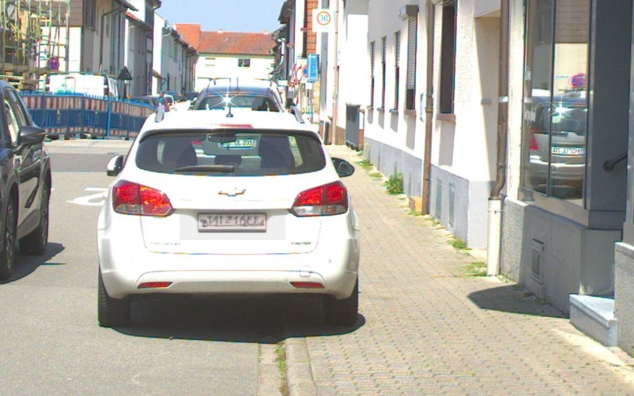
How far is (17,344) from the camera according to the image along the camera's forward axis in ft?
43.8

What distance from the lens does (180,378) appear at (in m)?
12.1

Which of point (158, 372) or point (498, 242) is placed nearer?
point (158, 372)

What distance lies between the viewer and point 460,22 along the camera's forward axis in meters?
25.9

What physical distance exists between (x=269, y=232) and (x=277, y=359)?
3.02ft

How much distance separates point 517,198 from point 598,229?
16.1ft

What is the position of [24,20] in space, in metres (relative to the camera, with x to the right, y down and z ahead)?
(-8.72, -5.26, 63.64)

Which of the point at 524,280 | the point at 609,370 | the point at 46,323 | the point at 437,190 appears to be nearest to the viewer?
the point at 609,370

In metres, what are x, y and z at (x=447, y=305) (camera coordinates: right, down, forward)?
(1.00, 0.82, 16.27)

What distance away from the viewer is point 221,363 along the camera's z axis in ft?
42.3

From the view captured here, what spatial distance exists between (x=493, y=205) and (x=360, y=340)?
28.3ft

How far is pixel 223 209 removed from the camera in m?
13.8

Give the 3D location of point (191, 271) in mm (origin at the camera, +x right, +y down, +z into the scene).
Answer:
(-804, 475, 13766)

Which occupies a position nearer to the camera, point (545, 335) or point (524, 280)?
point (545, 335)

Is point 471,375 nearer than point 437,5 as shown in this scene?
Yes

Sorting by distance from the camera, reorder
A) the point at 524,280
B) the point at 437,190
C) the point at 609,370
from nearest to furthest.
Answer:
the point at 609,370
the point at 524,280
the point at 437,190

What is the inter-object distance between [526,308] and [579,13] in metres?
2.38

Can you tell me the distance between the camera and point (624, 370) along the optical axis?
12.0 m

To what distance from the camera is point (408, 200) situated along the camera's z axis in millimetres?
30267

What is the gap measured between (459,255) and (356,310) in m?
7.14

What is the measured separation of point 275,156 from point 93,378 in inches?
154

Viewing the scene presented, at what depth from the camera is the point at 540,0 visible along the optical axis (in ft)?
60.1

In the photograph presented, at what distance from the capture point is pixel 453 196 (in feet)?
86.6
